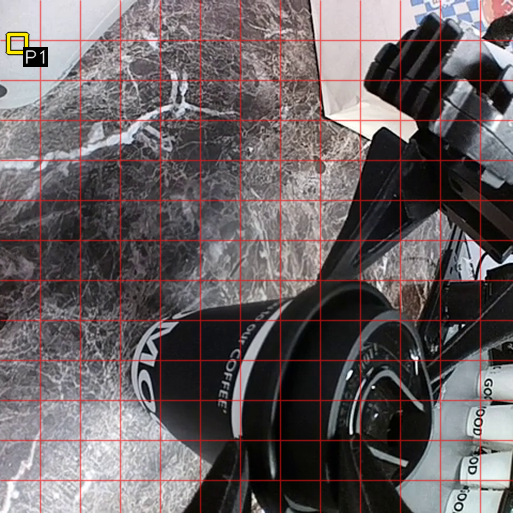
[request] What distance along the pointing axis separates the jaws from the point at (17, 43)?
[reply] 36mm.
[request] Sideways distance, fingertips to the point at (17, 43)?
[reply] 86mm to the left to line up with the point at (17, 43).
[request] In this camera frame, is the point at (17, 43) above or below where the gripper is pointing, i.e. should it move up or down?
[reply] The gripper should go up.
